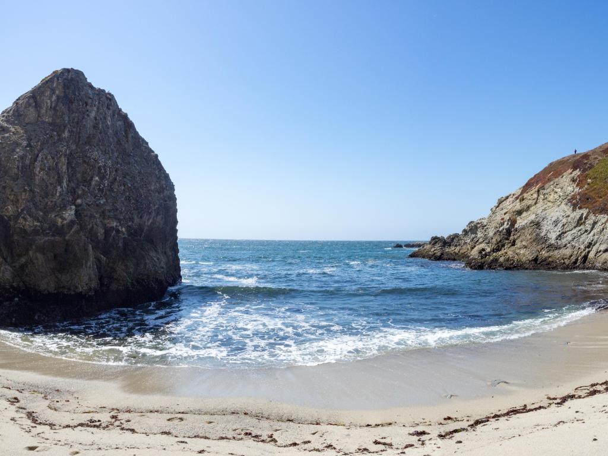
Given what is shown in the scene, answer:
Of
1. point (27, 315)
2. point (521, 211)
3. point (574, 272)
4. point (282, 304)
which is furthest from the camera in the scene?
point (521, 211)

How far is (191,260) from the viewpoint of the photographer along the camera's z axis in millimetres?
62750

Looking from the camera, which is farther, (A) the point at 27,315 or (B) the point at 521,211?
(B) the point at 521,211

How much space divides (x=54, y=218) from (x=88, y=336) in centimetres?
670

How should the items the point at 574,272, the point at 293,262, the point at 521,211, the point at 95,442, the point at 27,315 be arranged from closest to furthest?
the point at 95,442, the point at 27,315, the point at 574,272, the point at 521,211, the point at 293,262

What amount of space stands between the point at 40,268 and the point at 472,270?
41549 mm

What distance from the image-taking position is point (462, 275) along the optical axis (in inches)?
1471

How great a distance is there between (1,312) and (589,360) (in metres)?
23.1

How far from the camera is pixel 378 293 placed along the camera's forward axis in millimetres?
27328

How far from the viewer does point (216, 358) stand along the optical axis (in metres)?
12.7

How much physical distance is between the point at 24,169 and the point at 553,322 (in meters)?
26.8

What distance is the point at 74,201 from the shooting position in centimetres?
1931

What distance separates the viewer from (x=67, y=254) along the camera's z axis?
58.7 feet

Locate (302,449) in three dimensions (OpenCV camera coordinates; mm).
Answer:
(-26, 3959, 6340)

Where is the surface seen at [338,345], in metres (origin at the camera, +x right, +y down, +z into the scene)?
(1.35, 4.64, 13.99)

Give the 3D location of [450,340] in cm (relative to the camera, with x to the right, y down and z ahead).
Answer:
(597, 457, 1442)

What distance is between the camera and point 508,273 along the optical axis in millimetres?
37750

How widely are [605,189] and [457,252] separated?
858 inches

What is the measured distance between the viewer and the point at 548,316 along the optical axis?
60.0ft

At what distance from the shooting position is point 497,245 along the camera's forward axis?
152 ft

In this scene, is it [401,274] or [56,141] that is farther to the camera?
[401,274]

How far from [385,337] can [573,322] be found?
30.2ft

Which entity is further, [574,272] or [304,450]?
[574,272]
